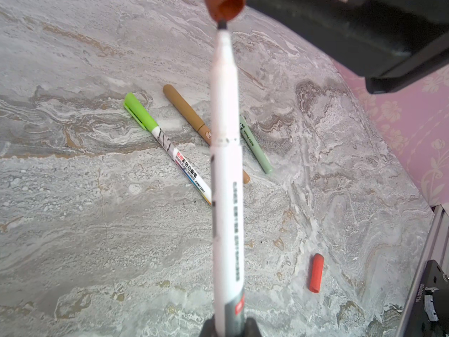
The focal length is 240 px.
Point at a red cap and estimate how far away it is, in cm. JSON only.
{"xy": [316, 273], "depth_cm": 27.9}
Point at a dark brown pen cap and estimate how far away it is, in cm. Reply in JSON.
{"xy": [227, 0], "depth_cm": 6.7}
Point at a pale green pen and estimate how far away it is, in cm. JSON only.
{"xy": [256, 148], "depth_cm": 30.9}
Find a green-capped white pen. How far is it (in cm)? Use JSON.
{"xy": [165, 146], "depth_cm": 24.2}
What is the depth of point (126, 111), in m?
0.243
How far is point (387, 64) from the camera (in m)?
0.085
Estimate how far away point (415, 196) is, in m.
0.529
